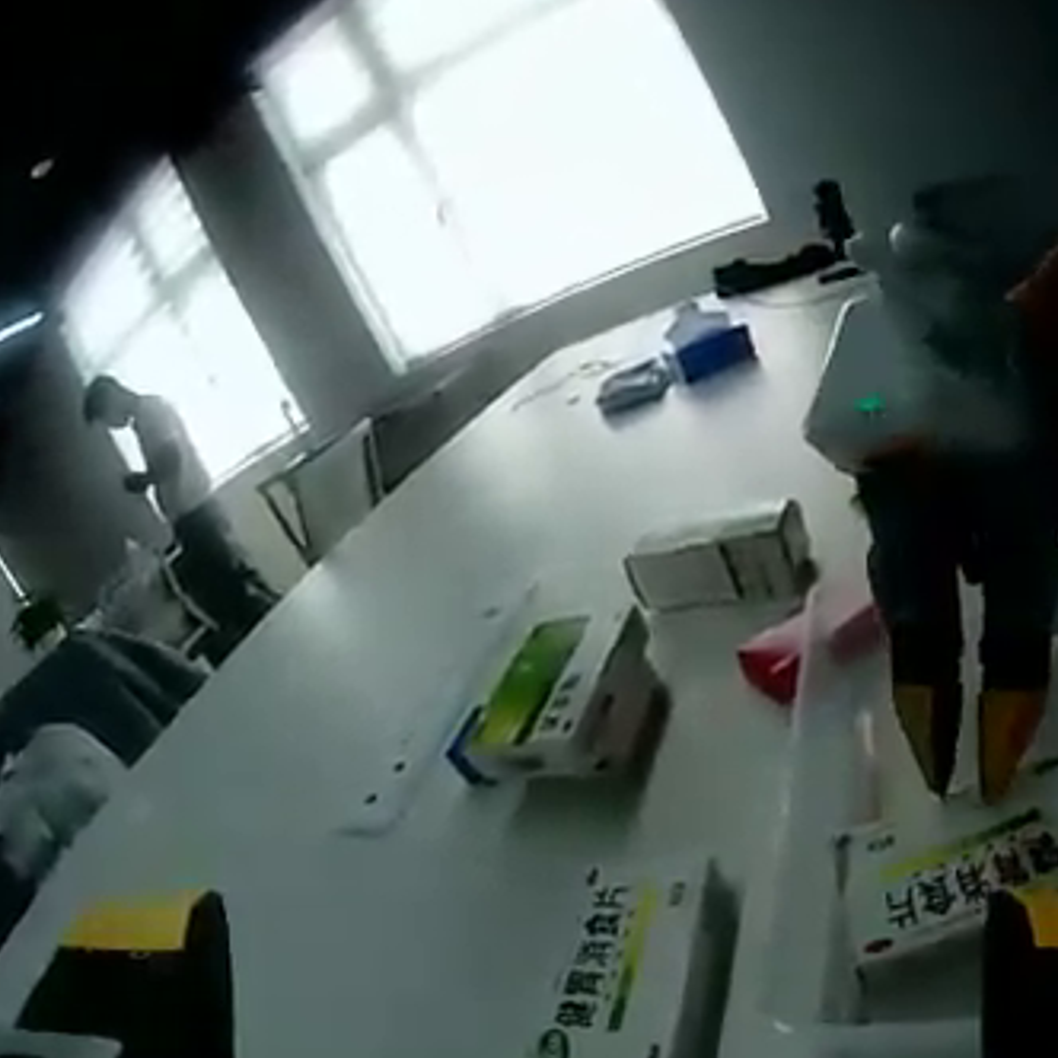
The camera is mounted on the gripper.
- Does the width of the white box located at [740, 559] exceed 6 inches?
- No
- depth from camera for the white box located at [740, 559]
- Close to 18 inches.
